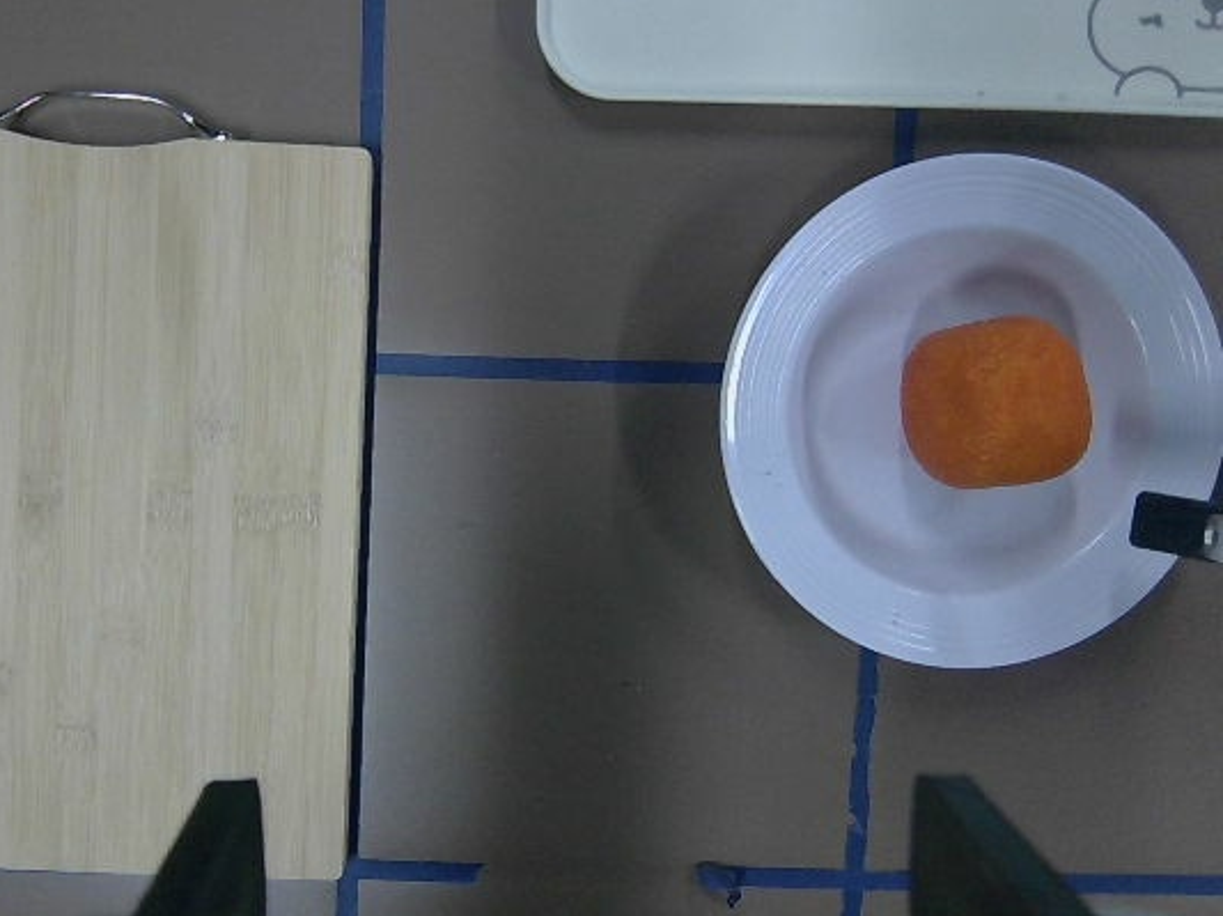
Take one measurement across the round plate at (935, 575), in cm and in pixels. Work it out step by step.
Physical size ≈ 22.3 cm
Edge pixels: (971, 154), (971, 666)
Size in the image = 666 − 154 = 512 px
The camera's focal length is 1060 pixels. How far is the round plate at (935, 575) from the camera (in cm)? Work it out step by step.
Distance from the camera = focal length × physical size / size in the image = 1060 × 22.3 / 512 = 46.2 cm
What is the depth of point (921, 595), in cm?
47.2
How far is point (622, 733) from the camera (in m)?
0.498
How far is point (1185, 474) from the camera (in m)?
0.466
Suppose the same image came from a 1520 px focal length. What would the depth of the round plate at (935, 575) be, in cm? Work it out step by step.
Distance from the camera = focal length × physical size / size in the image = 1520 × 22.3 / 512 = 66.2 cm
